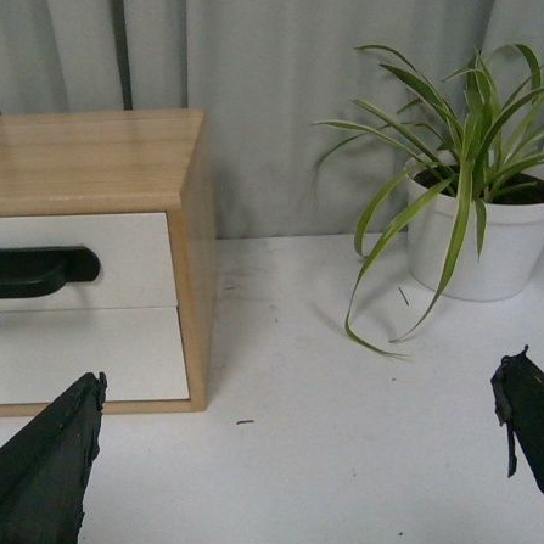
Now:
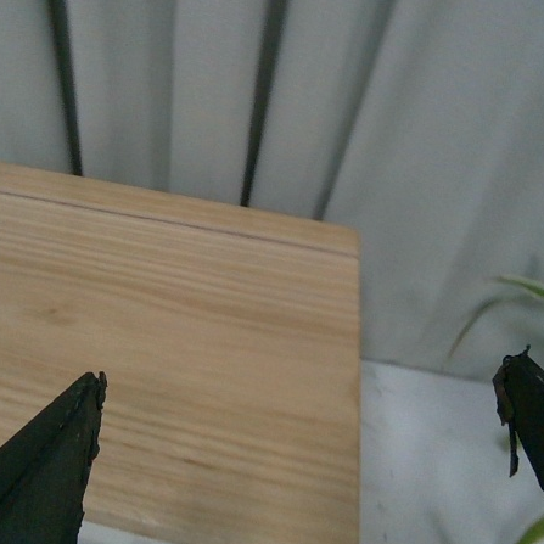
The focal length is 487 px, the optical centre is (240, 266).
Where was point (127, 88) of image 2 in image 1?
[20, 42]
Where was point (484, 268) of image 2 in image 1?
[311, 129]
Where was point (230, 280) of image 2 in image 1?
[113, 133]
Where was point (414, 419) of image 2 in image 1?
[296, 260]
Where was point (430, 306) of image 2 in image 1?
[286, 172]
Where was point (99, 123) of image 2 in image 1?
[5, 74]
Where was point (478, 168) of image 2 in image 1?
[280, 52]
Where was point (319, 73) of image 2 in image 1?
[151, 2]
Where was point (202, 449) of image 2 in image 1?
[95, 178]
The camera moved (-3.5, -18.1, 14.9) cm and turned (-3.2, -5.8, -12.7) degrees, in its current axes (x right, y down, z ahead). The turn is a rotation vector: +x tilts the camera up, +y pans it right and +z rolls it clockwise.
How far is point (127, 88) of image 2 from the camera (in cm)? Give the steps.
In image 1: (20, 42)
Lens distortion: small
Without the rotation = (20, 42) rotated by (3.2, 5.8, 12.7) degrees = (127, -21)
Parallax in y = -21 − 88 = -109 px
Pixels from centre = -21 − 266 = -287 px
Depth = (focal length × move down − pixels from centre × move ahead) / parallax = (487 × (-18.1) − (-287) × 14.9) / (-109) = (-8814.7 − (-4276.3)) / (-109) = -4538.4 / (-109) = 41.6 cm
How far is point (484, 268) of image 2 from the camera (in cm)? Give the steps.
In image 1: (311, 129)
Lens distortion: small
Without the rotation = (311, 129) rotated by (3.2, 5.8, 12.7) degrees = (396, 121)
Parallax in y = 121 − 268 = -147 px
Pixels from centre = 121 − 266 = -145 px
Depth = (focal length × move down − pixels from centre × move ahead) / parallax = (487 × (-18.1) − (-145) × 14.9) / (-147) = (-8814.7 − (-2160.5)) / (-147) = -6654.2 / (-147) = 45.3 cm
